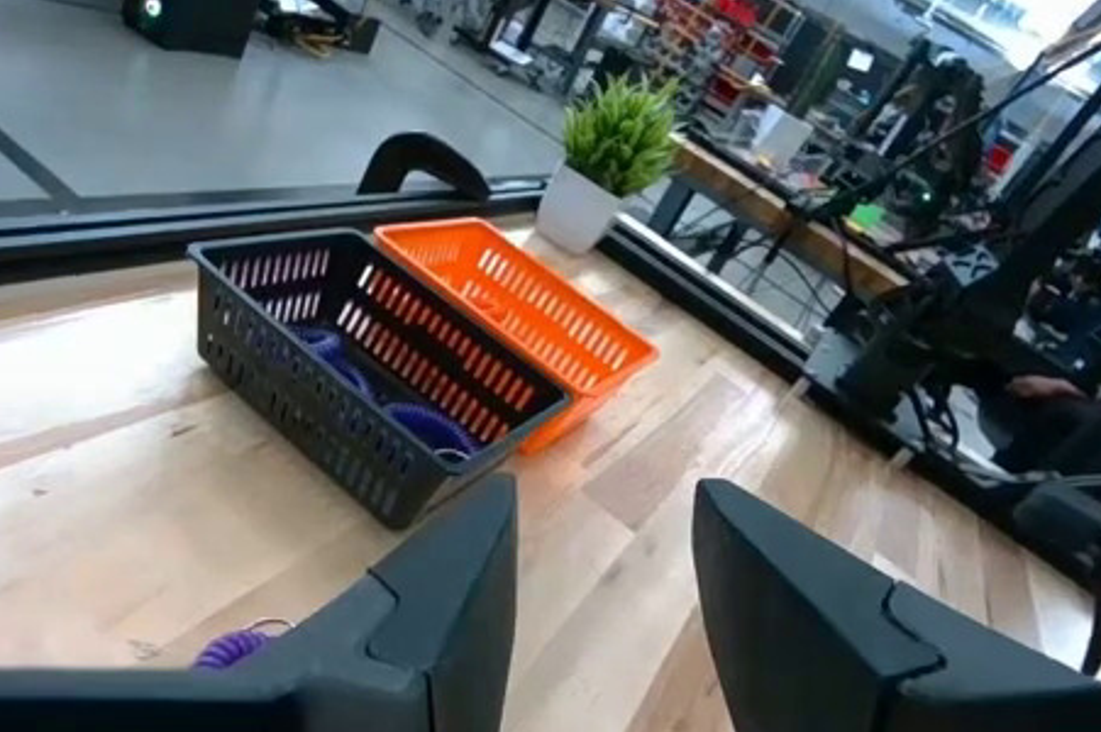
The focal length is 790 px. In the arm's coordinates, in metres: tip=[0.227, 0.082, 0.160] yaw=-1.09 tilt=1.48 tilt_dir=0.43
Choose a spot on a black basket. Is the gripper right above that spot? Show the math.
Black basket: pixel (303, 279)
Spot straight below the gripper: below the picture
Offset right in the picture ≈ -0.093 m
Offset up in the picture ≈ 0.297 m
Picture right, in the arm's axes = (cos(yaw), sin(yaw)) = (cos(-1.09), sin(-1.09)) = (0.462, -0.887)
Picture up, in the arm's axes = (-sin(yaw), cos(yaw)) = (0.887, 0.462)
Move = offset right * picture right + offset up * picture up = -0.093 * (0.462, -0.887) + 0.297 * (0.887, 0.462) = (0.220, 0.220) m
New position = tip + move = (0.227, 0.082) + (0.220, 0.220) = (0.447, 0.302) m
Distance to move = sqrt(0.220^2 + 0.220^2) = 0.311 m
Lined up (within 0.02 m)? 0.311 >= 0.02, so no
